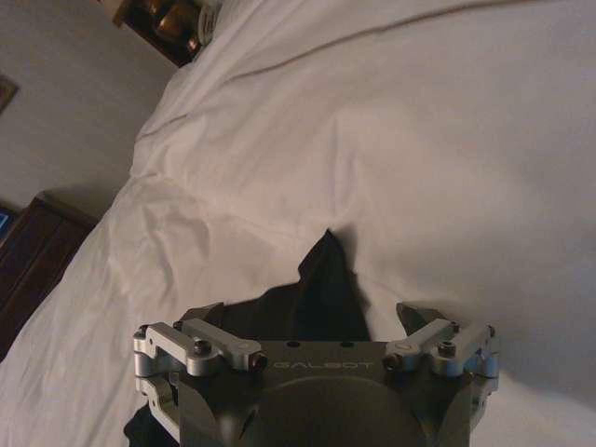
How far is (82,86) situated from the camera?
9.750 feet

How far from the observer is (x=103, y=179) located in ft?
10.378

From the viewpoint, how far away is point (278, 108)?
0.361 metres

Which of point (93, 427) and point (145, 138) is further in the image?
point (145, 138)

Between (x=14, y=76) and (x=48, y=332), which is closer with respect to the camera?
(x=48, y=332)

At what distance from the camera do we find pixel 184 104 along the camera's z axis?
74.2 cm

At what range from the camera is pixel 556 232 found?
0.511 feet

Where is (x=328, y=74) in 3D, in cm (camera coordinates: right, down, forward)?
(2.9, -12.9, 30.9)

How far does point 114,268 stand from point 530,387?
2.715 ft

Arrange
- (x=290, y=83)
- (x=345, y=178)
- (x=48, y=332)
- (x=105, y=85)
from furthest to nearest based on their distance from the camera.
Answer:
(x=105, y=85) → (x=48, y=332) → (x=290, y=83) → (x=345, y=178)

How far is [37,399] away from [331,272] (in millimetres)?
796

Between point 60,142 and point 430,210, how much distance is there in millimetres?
3467

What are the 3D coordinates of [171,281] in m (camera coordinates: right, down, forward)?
(-0.187, 0.085, 0.560)

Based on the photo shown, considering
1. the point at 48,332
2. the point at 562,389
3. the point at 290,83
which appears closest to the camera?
the point at 562,389

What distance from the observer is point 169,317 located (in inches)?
19.40

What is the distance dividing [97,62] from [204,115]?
3137mm

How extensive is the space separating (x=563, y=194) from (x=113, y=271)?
0.843m

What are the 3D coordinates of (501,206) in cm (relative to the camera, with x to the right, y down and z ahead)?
(10.0, -1.0, 17.4)

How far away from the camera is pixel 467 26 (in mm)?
217

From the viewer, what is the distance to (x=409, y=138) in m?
0.221

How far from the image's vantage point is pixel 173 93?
40.31 inches

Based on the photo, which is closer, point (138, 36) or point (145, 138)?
point (145, 138)

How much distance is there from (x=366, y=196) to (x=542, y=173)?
0.102m
